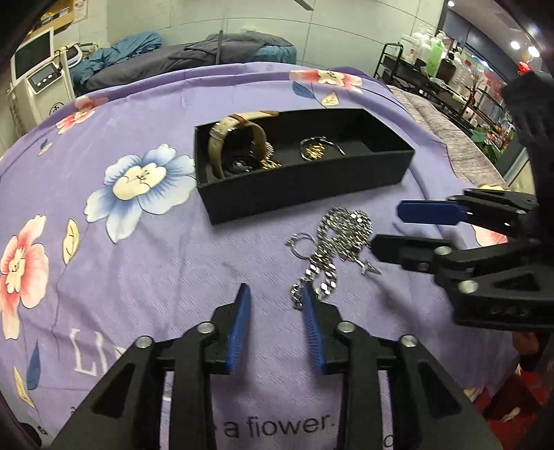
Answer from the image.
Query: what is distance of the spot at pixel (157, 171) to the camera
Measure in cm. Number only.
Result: 19.3
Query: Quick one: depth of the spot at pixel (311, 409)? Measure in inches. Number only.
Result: 3.5
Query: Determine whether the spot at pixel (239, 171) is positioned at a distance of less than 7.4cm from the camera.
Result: nope
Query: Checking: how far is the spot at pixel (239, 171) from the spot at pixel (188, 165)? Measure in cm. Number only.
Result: 6.3
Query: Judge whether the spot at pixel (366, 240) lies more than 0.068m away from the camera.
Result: yep
